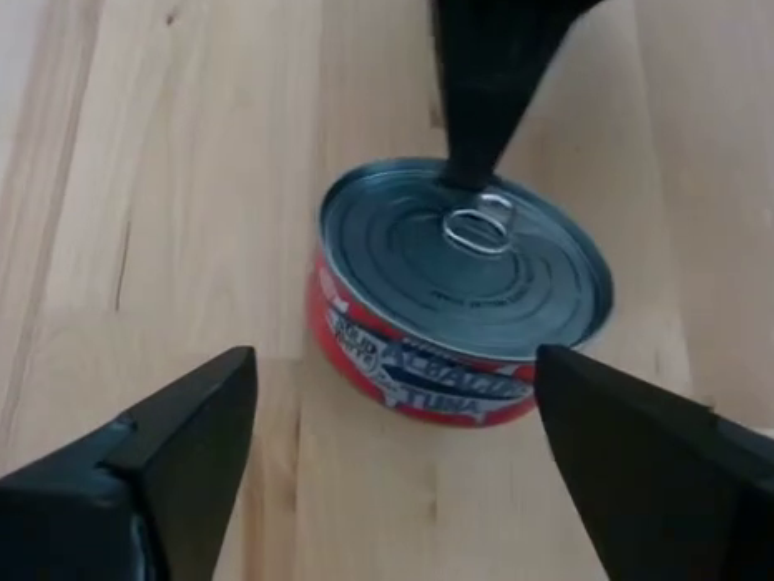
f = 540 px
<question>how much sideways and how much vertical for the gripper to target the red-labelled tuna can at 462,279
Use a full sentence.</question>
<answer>Before approaching the red-labelled tuna can at 462,279, the arm must first move 2.6 cm right and 0.1 cm up.</answer>
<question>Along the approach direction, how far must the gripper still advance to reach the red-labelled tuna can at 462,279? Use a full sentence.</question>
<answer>Only counting the approach direction, the red-labelled tuna can at 462,279 is forward of the fingertip plane by 5.3 cm.</answer>
